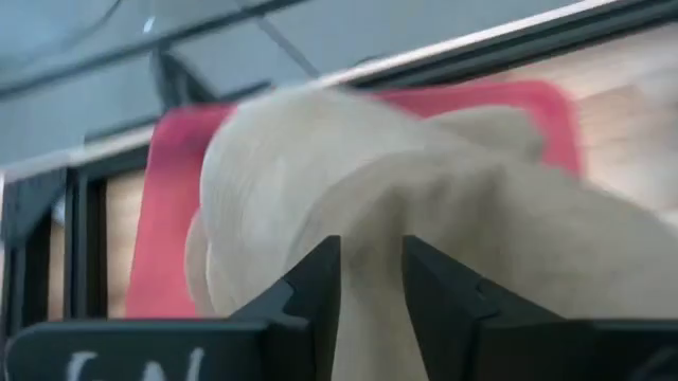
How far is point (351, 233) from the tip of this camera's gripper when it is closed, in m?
0.011

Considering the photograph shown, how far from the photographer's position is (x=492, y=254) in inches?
4.92

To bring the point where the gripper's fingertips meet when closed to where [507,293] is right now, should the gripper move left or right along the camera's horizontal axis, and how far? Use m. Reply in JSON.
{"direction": "right", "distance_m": 0.022}

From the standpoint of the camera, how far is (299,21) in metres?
1.315

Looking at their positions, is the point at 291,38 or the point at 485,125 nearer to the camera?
the point at 485,125

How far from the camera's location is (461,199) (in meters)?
0.123

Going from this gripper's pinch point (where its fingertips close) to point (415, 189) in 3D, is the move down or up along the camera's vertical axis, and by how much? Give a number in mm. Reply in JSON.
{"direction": "up", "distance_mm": 20}

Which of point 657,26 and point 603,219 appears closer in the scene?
point 603,219

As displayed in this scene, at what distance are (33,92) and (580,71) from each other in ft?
6.116

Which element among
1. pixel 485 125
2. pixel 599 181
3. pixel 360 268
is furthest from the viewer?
pixel 599 181

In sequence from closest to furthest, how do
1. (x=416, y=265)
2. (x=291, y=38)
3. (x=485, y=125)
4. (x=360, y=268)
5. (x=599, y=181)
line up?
(x=416, y=265)
(x=360, y=268)
(x=485, y=125)
(x=599, y=181)
(x=291, y=38)

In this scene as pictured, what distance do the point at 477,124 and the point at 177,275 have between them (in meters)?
0.231

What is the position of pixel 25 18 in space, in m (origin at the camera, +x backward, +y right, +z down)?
(-1.509, -1.399, -0.777)

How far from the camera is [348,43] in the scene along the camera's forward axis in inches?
49.24

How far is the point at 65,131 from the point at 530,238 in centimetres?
166.3

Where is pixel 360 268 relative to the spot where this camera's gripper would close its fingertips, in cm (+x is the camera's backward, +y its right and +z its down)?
(-0.6, -0.4, 0.6)

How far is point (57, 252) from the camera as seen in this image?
0.283m

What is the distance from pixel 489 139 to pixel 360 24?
4.048ft

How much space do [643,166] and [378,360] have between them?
237 millimetres

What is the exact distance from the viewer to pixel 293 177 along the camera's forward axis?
0.145m

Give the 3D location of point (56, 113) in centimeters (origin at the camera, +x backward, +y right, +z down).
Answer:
(-134.0, -112.7, -31.7)

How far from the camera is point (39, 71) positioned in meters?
1.416

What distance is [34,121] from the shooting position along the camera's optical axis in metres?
1.352

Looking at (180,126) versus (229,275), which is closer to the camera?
(229,275)

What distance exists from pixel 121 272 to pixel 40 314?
71 mm

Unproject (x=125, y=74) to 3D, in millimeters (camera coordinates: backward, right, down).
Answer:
(-1329, -847, -467)

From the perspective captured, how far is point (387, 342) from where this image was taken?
0.117 meters
